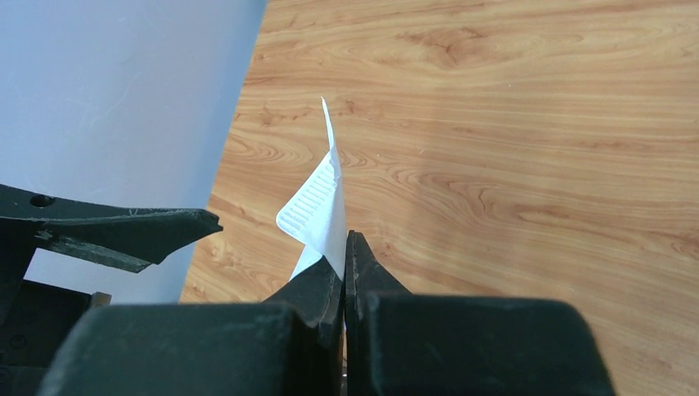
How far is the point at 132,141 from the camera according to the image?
619 mm

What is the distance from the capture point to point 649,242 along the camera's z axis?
309 mm

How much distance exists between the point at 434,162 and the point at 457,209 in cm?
6.8

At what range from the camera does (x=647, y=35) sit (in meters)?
0.339

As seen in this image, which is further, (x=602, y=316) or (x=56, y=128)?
(x=56, y=128)

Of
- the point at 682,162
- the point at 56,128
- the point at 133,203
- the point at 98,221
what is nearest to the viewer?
the point at 98,221

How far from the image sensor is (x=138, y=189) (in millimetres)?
644

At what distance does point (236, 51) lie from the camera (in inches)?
28.89

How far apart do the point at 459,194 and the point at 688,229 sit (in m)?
0.199

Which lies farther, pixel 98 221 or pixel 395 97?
pixel 395 97

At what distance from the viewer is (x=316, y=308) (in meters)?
0.072

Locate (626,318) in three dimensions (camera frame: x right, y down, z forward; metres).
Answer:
(0.247, 0.108, 0.309)

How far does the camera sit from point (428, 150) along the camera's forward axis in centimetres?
44.9

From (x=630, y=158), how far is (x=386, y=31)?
354 millimetres

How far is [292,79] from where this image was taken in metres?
0.626

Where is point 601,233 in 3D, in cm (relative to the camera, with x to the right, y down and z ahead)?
(24.1, 3.6, 33.0)

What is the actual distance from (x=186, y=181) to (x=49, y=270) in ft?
0.856

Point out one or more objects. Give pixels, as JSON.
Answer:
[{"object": "filter", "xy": [323, 206]}]
